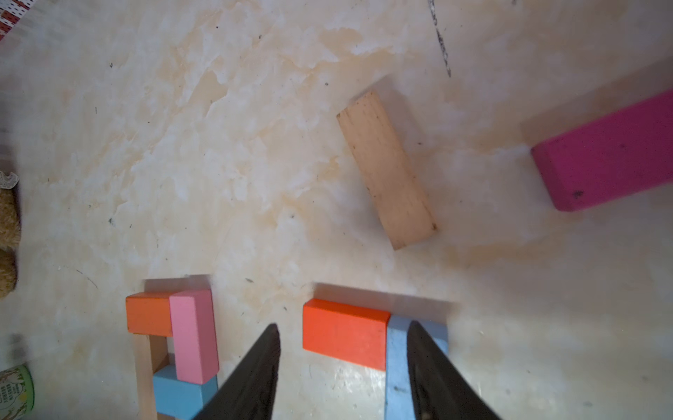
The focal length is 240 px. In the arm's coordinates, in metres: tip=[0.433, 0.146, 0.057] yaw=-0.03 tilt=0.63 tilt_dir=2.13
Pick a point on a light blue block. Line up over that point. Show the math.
Light blue block: at (396, 363)
Going straight down, the gripper lands at: (365, 307)
Offset right in the picture: about 0.017 m
Offset up in the picture: about -0.022 m
Picture right, in the arm's axes = (cos(yaw), sin(yaw)) = (cos(-0.03), sin(-0.03)) = (1.000, -0.030)
Picture up, in the arm's axes = (-sin(yaw), cos(yaw)) = (0.030, 1.000)
Move = offset right * picture right + offset up * picture up = 0.017 * (1.000, -0.030) + (-0.022) * (0.030, 1.000) = (0.016, -0.023) m
New position = tip + move = (0.433, 0.146) + (0.016, -0.023) = (0.449, 0.123) m
Distance to move = sqrt(0.016^2 + (-0.023)^2) = 0.028 m
Lined up to begin with (within 0.02 m)? 0.028 >= 0.02, so no
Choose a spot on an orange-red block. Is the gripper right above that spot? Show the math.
Orange-red block: at (346, 333)
Going straight down, the gripper lands at: (365, 307)
Offset right in the picture: about -0.010 m
Offset up in the picture: about -0.013 m
Picture right, in the arm's axes = (cos(yaw), sin(yaw)) = (cos(-0.03), sin(-0.03)) = (1.000, -0.030)
Picture up, in the arm's axes = (-sin(yaw), cos(yaw)) = (0.030, 1.000)
Move = offset right * picture right + offset up * picture up = -0.010 * (1.000, -0.030) + (-0.013) * (0.030, 1.000) = (-0.010, -0.013) m
New position = tip + move = (0.433, 0.146) + (-0.010, -0.013) = (0.423, 0.133) m
Distance to move = sqrt((-0.010)^2 + (-0.013)^2) = 0.016 m
Lined up (within 0.02 m)? 0.016 < 0.02, so yes
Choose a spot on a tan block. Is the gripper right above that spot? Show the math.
Tan block: at (388, 169)
Going straight down, the gripper lands at: (365, 307)
Offset right in the picture: about 0.015 m
Offset up in the picture: about 0.068 m
Picture right, in the arm's axes = (cos(yaw), sin(yaw)) = (cos(-0.03), sin(-0.03)) = (1.000, -0.030)
Picture up, in the arm's axes = (-sin(yaw), cos(yaw)) = (0.030, 1.000)
Move = offset right * picture right + offset up * picture up = 0.015 * (1.000, -0.030) + 0.068 * (0.030, 1.000) = (0.017, 0.068) m
New position = tip + move = (0.433, 0.146) + (0.017, 0.068) = (0.450, 0.214) m
Distance to move = sqrt(0.017^2 + 0.068^2) = 0.070 m
Lined up (within 0.02 m)? 0.070 >= 0.02, so no
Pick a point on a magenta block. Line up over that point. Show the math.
Magenta block: at (611, 153)
Going straight down, the gripper lands at: (365, 307)
Offset right in the picture: about 0.097 m
Offset up in the picture: about 0.069 m
Picture right, in the arm's axes = (cos(yaw), sin(yaw)) = (cos(-0.03), sin(-0.03)) = (1.000, -0.030)
Picture up, in the arm's axes = (-sin(yaw), cos(yaw)) = (0.030, 1.000)
Move = offset right * picture right + offset up * picture up = 0.097 * (1.000, -0.030) + 0.069 * (0.030, 1.000) = (0.099, 0.066) m
New position = tip + move = (0.433, 0.146) + (0.099, 0.066) = (0.532, 0.212) m
Distance to move = sqrt(0.099^2 + 0.066^2) = 0.119 m
Lined up to begin with (within 0.02 m)? 0.119 >= 0.02, so no
